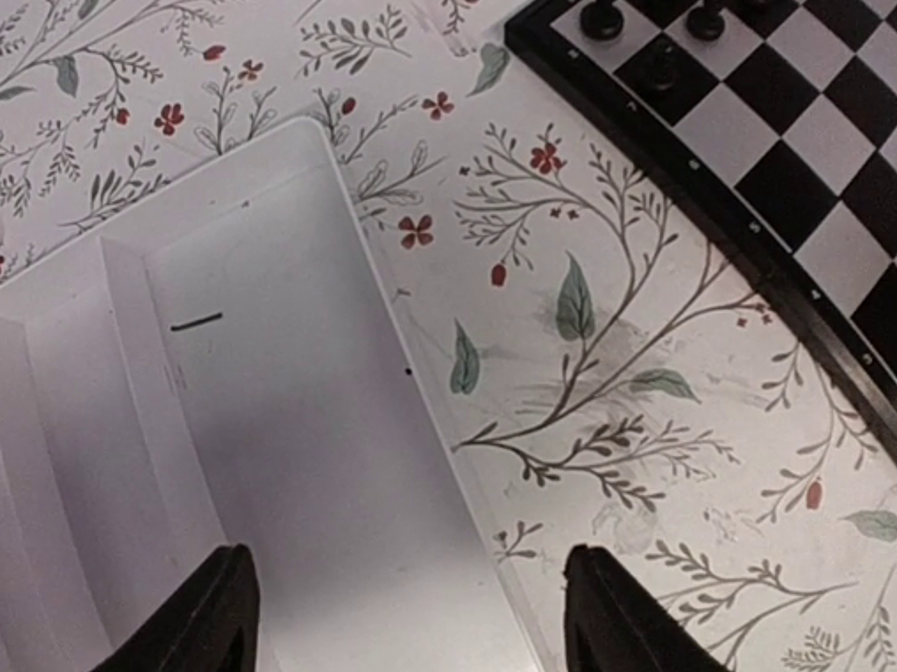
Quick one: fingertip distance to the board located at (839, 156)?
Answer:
213 millimeters
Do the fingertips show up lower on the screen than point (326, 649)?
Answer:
no
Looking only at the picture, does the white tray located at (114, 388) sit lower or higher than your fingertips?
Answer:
higher
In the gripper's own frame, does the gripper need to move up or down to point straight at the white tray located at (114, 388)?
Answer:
down
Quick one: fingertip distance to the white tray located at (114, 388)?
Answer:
194 millimeters
